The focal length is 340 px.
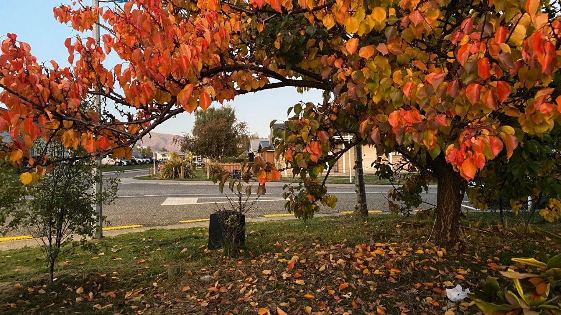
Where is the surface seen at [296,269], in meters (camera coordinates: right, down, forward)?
(0.17, 1.18, 3.55)

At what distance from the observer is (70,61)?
2143 millimetres

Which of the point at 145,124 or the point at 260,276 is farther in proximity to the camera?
the point at 260,276

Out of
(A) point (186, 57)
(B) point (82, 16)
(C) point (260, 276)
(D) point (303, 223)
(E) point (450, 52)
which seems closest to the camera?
(A) point (186, 57)

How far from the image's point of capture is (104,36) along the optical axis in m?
3.15

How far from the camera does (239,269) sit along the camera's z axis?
370cm

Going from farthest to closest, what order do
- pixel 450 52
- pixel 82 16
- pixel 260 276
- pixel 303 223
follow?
pixel 303 223
pixel 82 16
pixel 260 276
pixel 450 52

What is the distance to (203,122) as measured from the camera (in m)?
37.3

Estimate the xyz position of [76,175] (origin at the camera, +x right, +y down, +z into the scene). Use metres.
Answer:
(-2.23, 0.20, 3.70)

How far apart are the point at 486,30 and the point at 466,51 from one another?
0.48 feet

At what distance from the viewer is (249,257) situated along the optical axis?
4.13 meters

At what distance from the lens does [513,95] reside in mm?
2180

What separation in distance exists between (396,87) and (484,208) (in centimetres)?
406

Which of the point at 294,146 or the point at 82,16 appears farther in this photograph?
the point at 82,16

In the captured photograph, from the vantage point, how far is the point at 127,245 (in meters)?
5.21

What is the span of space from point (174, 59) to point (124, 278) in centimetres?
277

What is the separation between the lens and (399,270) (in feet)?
11.1

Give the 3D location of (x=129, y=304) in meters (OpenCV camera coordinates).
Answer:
(-1.36, 1.32, 3.04)

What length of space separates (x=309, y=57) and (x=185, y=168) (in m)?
20.0

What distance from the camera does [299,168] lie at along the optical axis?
3.12m

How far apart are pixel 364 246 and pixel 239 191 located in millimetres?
2037

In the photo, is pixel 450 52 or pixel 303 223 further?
pixel 303 223

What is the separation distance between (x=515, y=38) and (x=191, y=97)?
172cm
